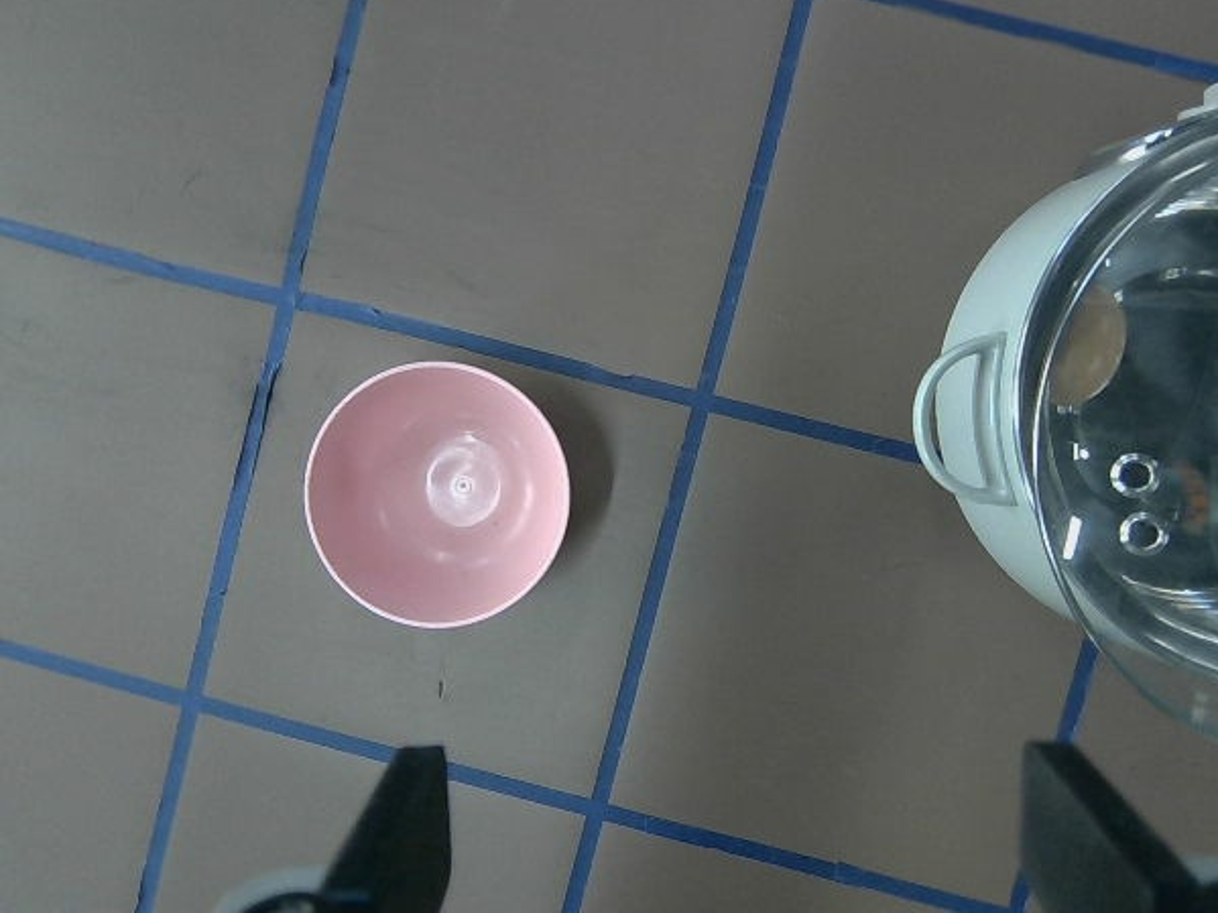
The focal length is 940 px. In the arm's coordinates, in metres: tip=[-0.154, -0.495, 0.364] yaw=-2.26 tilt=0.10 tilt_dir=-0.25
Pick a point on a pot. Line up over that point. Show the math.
Pot: at (1109, 403)
Spot straight below the gripper: (707, 519)
Gap right in the picture ≈ 0.201 m
Gap up in the picture ≈ 0.062 m
Picture right, in the arm's axes = (cos(yaw), sin(yaw)) = (cos(-2.26), sin(-2.26)) = (-0.636, -0.772)
Picture up, in the arm's axes = (-sin(yaw), cos(yaw)) = (0.772, -0.636)
Move = gap right × picture right + gap up × picture up = 0.201 × (-0.636, -0.772) + 0.062 × (0.772, -0.636) = (-0.080, -0.195) m
Target = tip + move = (-0.154, -0.495) + (-0.080, -0.195) = (-0.234, -0.690) m
Distance to move = √((-0.080)² + (-0.195)²) = 0.211 m
Already lined up (within 0.02 m)? 0.211 ≥ 0.02, so no
